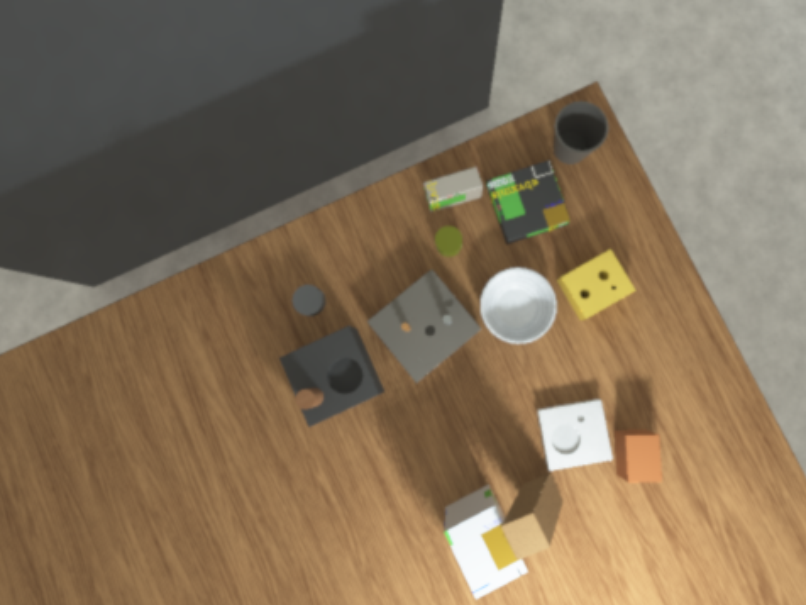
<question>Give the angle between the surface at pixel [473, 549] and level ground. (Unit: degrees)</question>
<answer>0°</answer>
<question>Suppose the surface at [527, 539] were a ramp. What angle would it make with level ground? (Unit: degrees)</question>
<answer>18°</answer>
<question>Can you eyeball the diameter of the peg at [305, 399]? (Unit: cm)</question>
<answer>2cm</answer>
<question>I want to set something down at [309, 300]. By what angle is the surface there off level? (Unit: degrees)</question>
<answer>1°</answer>
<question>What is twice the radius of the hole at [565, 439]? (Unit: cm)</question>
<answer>4cm</answer>
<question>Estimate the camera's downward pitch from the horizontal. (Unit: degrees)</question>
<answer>83°</answer>
